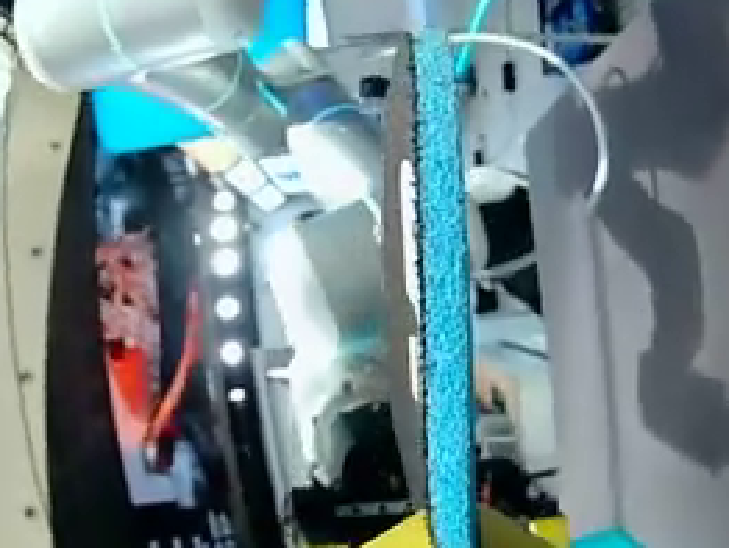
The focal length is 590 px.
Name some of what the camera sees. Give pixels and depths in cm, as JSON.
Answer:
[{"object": "insole", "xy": [441, 301], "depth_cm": 8.2}]

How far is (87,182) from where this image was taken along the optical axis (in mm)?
5365

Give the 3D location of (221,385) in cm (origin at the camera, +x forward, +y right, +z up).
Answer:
(542.6, -138.0, -103.8)

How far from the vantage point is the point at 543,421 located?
251.4 cm

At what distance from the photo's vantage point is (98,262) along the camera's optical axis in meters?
5.449

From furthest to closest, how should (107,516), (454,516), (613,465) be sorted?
(107,516) > (613,465) > (454,516)

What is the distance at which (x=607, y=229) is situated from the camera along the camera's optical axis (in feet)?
2.308

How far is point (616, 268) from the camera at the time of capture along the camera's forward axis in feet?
2.271

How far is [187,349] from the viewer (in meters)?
5.447

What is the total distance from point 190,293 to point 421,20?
389.6cm

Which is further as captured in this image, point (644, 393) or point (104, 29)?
point (644, 393)

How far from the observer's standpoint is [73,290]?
5.107 meters

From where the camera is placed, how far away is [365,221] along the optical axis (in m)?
0.451

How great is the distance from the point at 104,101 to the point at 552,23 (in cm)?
185.8

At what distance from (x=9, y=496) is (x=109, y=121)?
4383mm

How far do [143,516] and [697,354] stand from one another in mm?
5885

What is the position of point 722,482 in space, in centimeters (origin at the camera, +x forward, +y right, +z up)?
(46.0, 33.3, -20.2)

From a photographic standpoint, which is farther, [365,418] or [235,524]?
[235,524]
